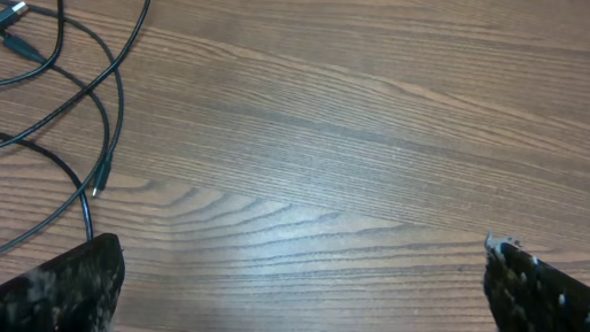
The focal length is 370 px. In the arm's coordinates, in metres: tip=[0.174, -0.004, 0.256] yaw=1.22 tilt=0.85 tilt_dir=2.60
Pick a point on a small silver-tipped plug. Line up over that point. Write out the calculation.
Small silver-tipped plug: at (14, 8)
Going straight down, the gripper lands at: (244, 266)
Offset right in the picture ≈ -0.243 m
Offset up in the picture ≈ 0.234 m
Picture right, in the arm's axes = (cos(yaw), sin(yaw)) = (cos(1.22), sin(1.22)) = (0.344, 0.939)
Picture up, in the arm's axes = (-sin(yaw), cos(yaw)) = (-0.939, 0.344)
Move = offset right × picture right + offset up × picture up = -0.243 × (0.344, 0.939) + 0.234 × (-0.939, 0.344) = (-0.303, -0.148) m
Goal = tip + move = (0.174, -0.004) + (-0.303, -0.148) = (-0.129, -0.152) m
Distance to move = √((-0.303)² + (-0.148)²) = 0.337 m
Lined up to begin with (within 0.02 m)? 0.337 ≥ 0.02, so no
